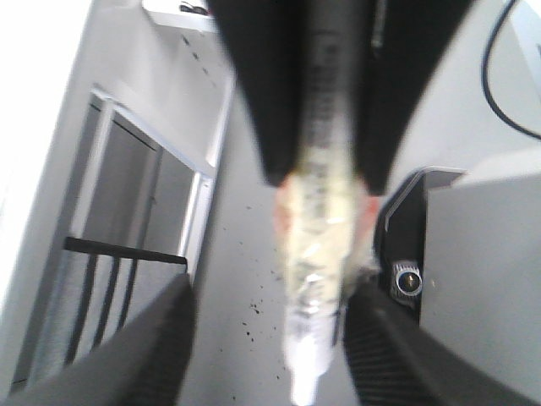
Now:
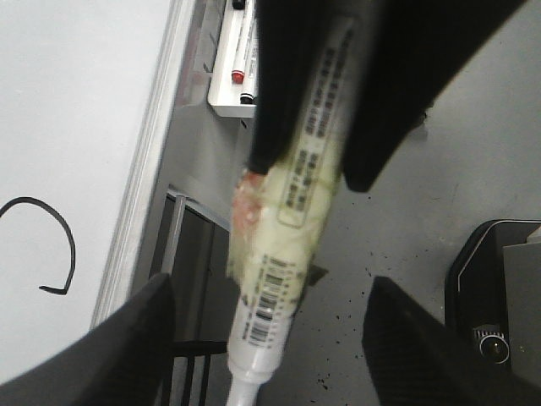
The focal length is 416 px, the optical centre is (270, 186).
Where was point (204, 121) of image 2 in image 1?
[138, 26]
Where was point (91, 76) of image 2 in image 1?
out of view
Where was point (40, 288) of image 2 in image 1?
out of view
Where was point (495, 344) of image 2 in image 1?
[411, 278]
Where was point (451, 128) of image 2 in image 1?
hidden
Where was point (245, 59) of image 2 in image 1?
out of view
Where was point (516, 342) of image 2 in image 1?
[429, 277]
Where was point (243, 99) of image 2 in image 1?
[182, 7]
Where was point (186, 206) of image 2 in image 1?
[115, 112]
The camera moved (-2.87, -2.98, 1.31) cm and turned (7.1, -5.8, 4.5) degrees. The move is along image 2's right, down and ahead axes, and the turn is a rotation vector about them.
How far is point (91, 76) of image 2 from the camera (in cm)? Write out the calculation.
In image 1: out of view, so can't triangulate
Depth ≈ 27.3 cm
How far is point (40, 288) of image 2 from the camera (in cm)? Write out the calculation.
In image 1: out of view, so can't triangulate
Depth ≈ 23.7 cm
